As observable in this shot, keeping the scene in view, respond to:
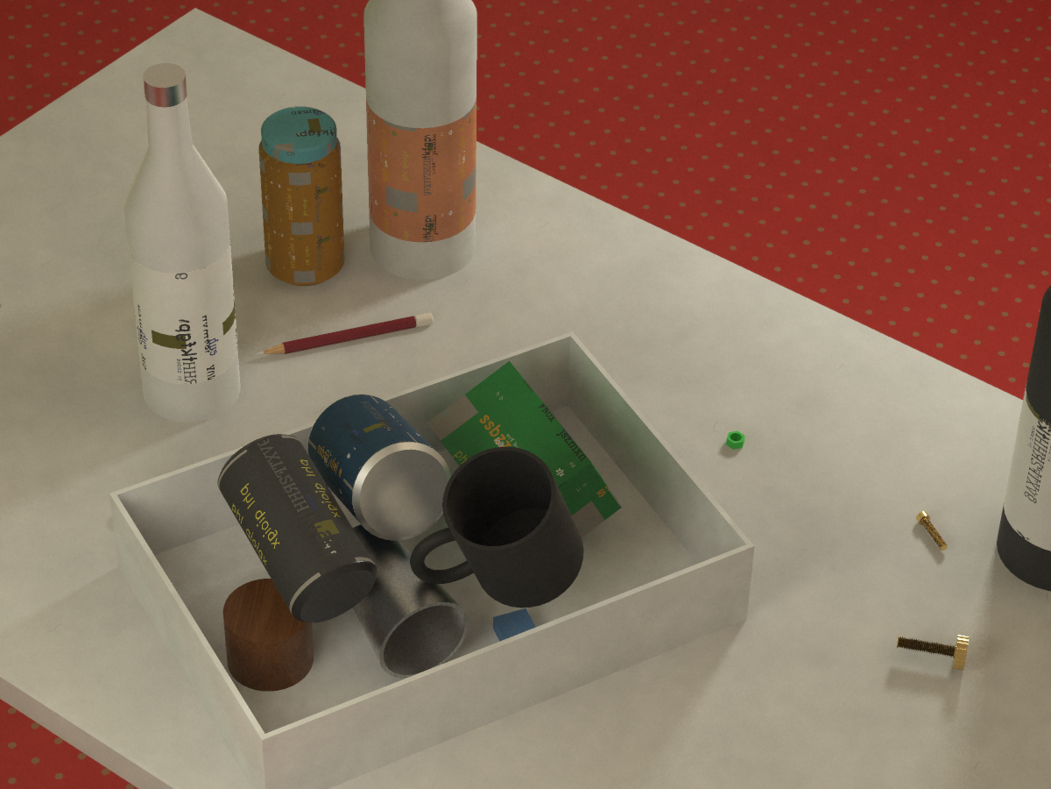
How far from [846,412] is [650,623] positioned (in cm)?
31.2

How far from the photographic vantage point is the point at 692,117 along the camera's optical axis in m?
3.482

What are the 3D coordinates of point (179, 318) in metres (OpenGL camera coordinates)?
(-0.259, 0.057, -2.040)

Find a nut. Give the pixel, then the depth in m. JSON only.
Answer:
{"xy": [736, 437], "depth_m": 2.105}

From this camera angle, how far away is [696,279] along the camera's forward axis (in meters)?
2.250

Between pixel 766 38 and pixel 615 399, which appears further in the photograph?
pixel 766 38

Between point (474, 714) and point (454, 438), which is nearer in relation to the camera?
point (474, 714)

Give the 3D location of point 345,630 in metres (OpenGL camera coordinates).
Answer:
(-0.129, -0.169, -1.948)

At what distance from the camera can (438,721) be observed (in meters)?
1.859

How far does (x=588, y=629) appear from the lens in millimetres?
1879

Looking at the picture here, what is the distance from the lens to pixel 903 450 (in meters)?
2.102

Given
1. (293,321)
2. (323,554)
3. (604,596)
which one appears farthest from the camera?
(293,321)

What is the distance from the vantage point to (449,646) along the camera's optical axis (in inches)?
75.62

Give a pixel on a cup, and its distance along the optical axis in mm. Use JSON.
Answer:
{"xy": [406, 613], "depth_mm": 1870}

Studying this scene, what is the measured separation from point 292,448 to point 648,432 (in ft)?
0.908

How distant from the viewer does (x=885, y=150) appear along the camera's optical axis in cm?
343.7

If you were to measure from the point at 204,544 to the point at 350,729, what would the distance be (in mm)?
253

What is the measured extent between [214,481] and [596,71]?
1672 millimetres

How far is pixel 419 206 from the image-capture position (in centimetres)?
219.1
